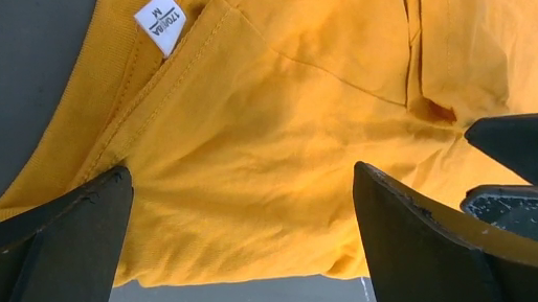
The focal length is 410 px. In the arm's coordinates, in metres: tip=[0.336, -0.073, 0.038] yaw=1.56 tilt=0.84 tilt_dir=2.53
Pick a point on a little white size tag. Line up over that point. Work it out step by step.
Little white size tag: at (159, 22)
Where the gripper would land: (223, 165)
Gap right in the image ≈ -0.027 m
Gap up in the image ≈ 0.054 m
Image right, in the arm's axes = (cos(yaw), sin(yaw)) = (cos(1.56), sin(1.56)) = (0.011, 1.000)
Image up, in the arm's axes = (-sin(yaw), cos(yaw)) = (-1.000, 0.011)
Move = gap right * image right + gap up * image up = -0.027 * (0.011, 1.000) + 0.054 * (-1.000, 0.011) = (-0.054, -0.026) m
New position = tip + move = (0.336, -0.073) + (-0.054, -0.026) = (0.282, -0.099) m
Distance to move = sqrt((-0.054)^2 + (-0.026)^2) = 0.060 m
Lined up before the move (within 0.02 m)? 0.060 >= 0.02, so no
